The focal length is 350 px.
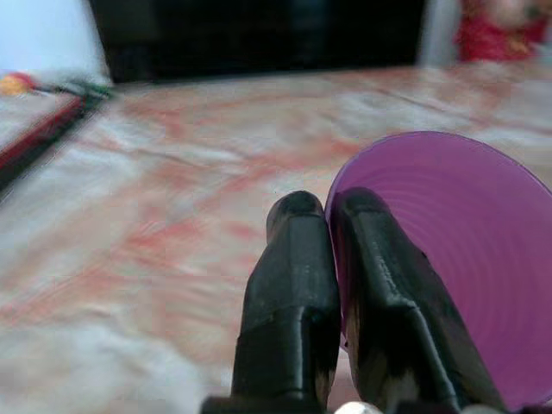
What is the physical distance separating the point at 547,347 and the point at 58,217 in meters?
0.36

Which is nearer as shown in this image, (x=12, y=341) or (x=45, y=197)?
(x=12, y=341)

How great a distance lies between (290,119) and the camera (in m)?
0.52

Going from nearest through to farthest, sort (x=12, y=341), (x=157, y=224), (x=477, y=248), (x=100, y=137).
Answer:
1. (x=477, y=248)
2. (x=12, y=341)
3. (x=157, y=224)
4. (x=100, y=137)

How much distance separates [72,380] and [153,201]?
0.18 metres

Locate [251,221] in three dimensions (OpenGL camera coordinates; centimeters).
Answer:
(-2.4, -1.5, -30.3)

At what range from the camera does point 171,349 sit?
0.20 m

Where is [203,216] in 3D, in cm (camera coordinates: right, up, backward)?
(-6.9, -1.0, -31.3)

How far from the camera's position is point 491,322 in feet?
0.36

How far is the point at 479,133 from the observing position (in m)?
0.45

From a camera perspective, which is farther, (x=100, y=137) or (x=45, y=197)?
(x=100, y=137)

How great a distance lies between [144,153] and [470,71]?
31.89 inches

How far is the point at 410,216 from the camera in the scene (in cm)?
12.8

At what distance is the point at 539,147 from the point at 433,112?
154 mm

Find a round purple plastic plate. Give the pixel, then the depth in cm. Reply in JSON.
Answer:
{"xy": [448, 260], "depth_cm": 12.6}

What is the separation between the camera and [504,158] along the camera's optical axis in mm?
108

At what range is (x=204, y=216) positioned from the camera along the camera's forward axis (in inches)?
12.26

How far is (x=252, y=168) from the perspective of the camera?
38.7 centimetres
